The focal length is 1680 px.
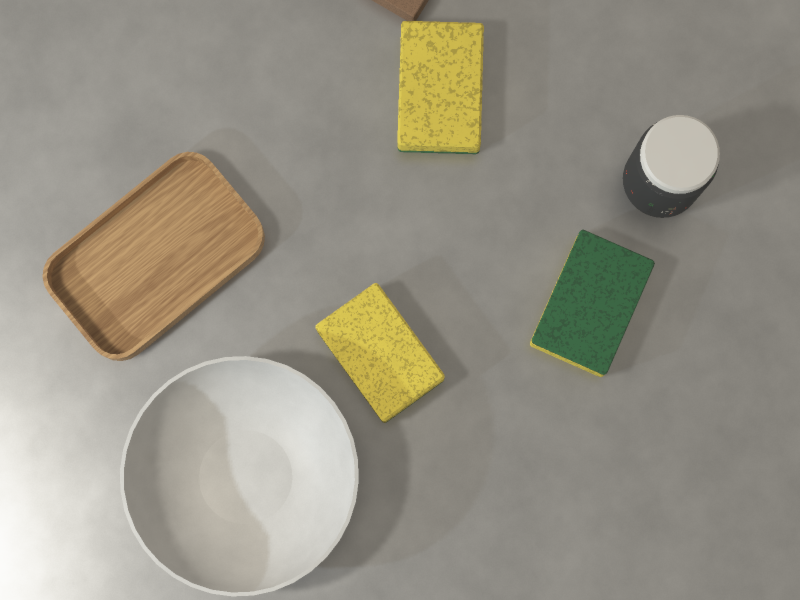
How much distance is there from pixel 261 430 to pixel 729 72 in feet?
1.61

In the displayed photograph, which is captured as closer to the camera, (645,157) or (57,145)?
(645,157)

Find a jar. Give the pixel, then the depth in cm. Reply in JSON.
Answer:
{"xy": [671, 166], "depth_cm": 128.2}

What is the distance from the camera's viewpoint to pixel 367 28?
4.621ft

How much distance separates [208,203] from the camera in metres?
1.39

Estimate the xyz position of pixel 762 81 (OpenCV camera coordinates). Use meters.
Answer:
(0.303, -0.183, 1.400)

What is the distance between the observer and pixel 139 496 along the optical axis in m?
1.32

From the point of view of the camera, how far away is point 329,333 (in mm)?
1345

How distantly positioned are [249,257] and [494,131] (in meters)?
0.23

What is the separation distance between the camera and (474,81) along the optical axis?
137.2cm

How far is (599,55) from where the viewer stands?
1404mm

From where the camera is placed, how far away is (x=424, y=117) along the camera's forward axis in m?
1.37

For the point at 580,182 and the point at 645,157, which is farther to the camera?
the point at 580,182

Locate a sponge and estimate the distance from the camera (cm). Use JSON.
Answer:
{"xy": [592, 303], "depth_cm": 134.8}

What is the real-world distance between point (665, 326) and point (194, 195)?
1.322ft

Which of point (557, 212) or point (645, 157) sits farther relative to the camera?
point (557, 212)

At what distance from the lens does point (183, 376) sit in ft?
4.32

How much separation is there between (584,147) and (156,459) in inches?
17.11

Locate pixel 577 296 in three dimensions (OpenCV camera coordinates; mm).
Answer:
(143, -3, 1349)
